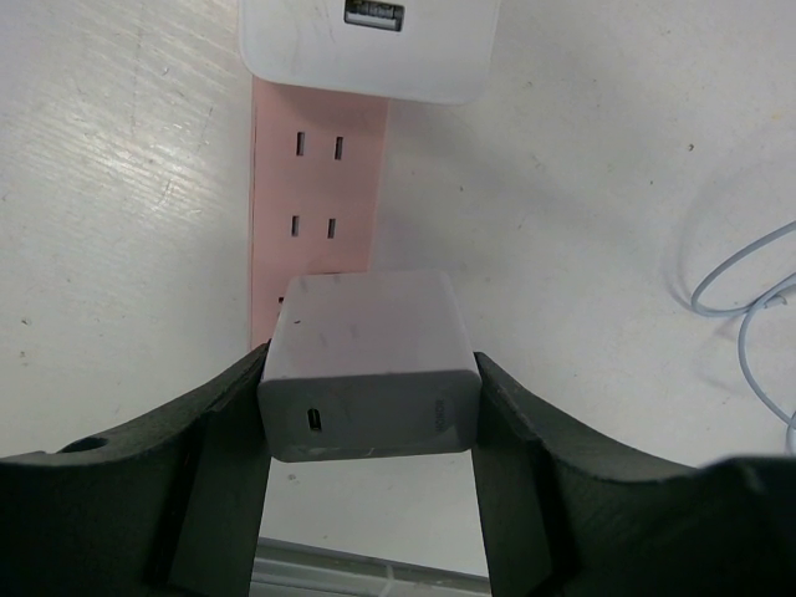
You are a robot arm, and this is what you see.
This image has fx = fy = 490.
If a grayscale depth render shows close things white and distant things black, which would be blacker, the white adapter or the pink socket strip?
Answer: the pink socket strip
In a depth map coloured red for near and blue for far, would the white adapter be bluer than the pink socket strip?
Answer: no
